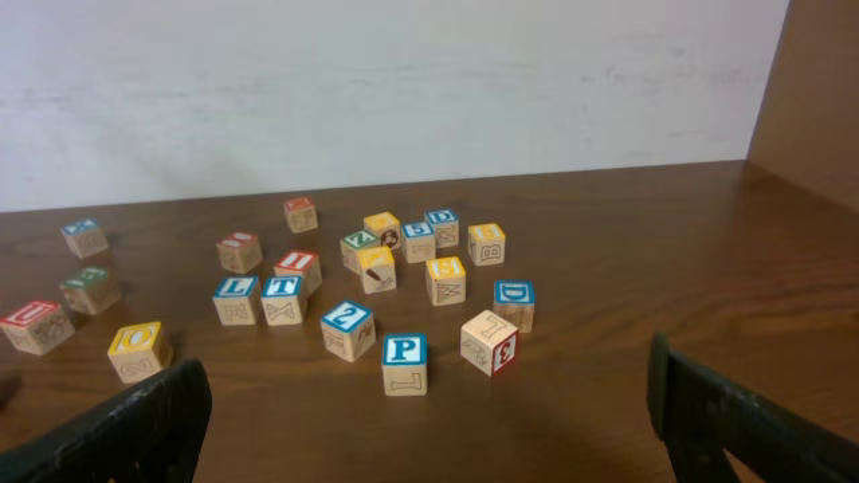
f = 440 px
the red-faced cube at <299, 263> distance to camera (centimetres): 39.7
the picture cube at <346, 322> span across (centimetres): 4.4
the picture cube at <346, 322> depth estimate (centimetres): 32.5
